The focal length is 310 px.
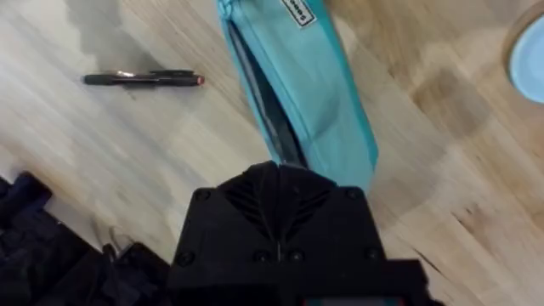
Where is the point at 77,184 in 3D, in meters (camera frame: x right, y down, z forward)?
(-0.259, 0.048, 0.407)

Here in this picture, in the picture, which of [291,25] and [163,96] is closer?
[291,25]

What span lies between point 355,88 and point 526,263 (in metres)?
0.289

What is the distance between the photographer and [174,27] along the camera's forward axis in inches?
11.96

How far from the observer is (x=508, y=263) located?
35.4 centimetres

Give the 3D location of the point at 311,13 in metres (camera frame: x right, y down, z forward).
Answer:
(0.028, -0.106, 0.242)

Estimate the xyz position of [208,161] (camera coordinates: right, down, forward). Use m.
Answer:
(-0.078, 0.015, 0.361)

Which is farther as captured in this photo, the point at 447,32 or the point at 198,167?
the point at 198,167

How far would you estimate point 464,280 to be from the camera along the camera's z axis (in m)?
0.373

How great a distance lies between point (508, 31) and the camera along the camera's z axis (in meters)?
0.262

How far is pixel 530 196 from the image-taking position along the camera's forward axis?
31.8 cm

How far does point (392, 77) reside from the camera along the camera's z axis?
0.957 ft

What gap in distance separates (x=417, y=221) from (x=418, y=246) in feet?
0.121

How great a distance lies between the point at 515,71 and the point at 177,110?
12.63 inches

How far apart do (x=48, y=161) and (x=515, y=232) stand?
0.559 m

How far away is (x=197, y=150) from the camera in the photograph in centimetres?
35.8

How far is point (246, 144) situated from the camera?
1.129 ft

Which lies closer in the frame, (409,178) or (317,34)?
(317,34)

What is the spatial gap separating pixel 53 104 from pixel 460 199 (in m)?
0.467

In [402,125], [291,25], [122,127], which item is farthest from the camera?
[122,127]

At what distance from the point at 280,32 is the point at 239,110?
12.6cm

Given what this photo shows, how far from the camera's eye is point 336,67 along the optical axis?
0.256 metres

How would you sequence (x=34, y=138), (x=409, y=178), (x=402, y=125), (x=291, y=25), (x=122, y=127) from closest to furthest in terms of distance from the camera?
1. (x=291, y=25)
2. (x=402, y=125)
3. (x=409, y=178)
4. (x=122, y=127)
5. (x=34, y=138)
